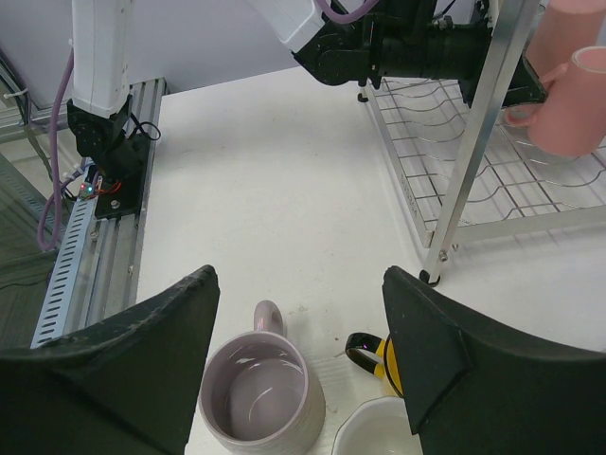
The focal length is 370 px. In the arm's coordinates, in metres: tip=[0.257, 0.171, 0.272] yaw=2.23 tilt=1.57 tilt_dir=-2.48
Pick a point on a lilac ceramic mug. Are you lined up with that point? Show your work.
Lilac ceramic mug: pixel (261, 395)
Going straight down, the gripper lands at: (336, 420)
Gap right in the picture ≈ -0.073 m
Gap up in the picture ≈ 0.024 m
Picture right, in the arm's axes = (cos(yaw), sin(yaw)) = (cos(2.23), sin(2.23)) = (-0.612, 0.790)
Picture up, in the arm's axes = (-sin(yaw), cos(yaw)) = (-0.790, -0.612)
Move = gap right × picture right + gap up × picture up = -0.073 × (-0.612, 0.790) + 0.024 × (-0.790, -0.612) = (0.026, -0.072) m
New position = tip + move = (0.257, 0.171) + (0.026, -0.072) = (0.283, 0.099) m
Length of the move = √(0.026² + (-0.072)²) = 0.077 m
Lined up (within 0.02 m)? 0.077 ≥ 0.02, so no
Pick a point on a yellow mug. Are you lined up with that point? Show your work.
Yellow mug: pixel (361, 343)
Going straight down, the gripper lands at: (336, 420)
Gap right in the picture ≈ 0.027 m
Gap up in the picture ≈ 0.045 m
Picture right, in the arm's axes = (cos(yaw), sin(yaw)) = (cos(2.23), sin(2.23)) = (-0.612, 0.790)
Picture up, in the arm's axes = (-sin(yaw), cos(yaw)) = (-0.790, -0.612)
Move = gap right × picture right + gap up × picture up = 0.027 × (-0.612, 0.790) + 0.045 × (-0.790, -0.612) = (-0.052, -0.006) m
New position = tip + move = (0.257, 0.171) + (-0.052, -0.006) = (0.205, 0.165) m
Length of the move = √((-0.052)² + (-0.006)²) = 0.052 m
Lined up (within 0.02 m)? 0.052 ≥ 0.02, so no
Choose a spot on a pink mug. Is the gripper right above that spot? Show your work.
Pink mug: pixel (566, 127)
Going straight down, the gripper lands at: (336, 420)
Gap right in the picture ≈ 0.291 m
Gap up in the picture ≈ 0.287 m
Picture right, in the arm's axes = (cos(yaw), sin(yaw)) = (cos(2.23), sin(2.23)) = (-0.612, 0.790)
Picture up, in the arm's axes = (-sin(yaw), cos(yaw)) = (-0.790, -0.612)
Move = gap right × picture right + gap up × picture up = 0.291 × (-0.612, 0.790) + 0.287 × (-0.790, -0.612) = (-0.405, 0.054) m
New position = tip + move = (0.257, 0.171) + (-0.405, 0.054) = (-0.148, 0.225) m
Length of the move = √((-0.405)² + 0.054²) = 0.409 m
Lined up (within 0.02 m)? 0.409 ≥ 0.02, so no
